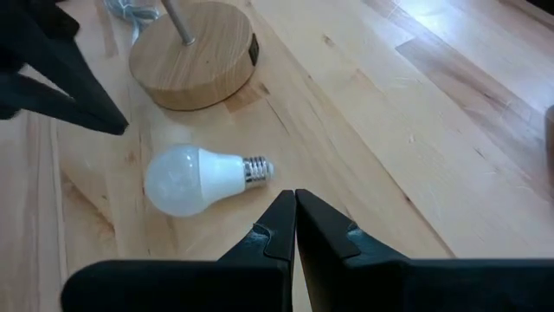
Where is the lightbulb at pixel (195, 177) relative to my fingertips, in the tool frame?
left by 7.1 centimetres, down by 3.5 centimetres and forward by 9.4 centimetres
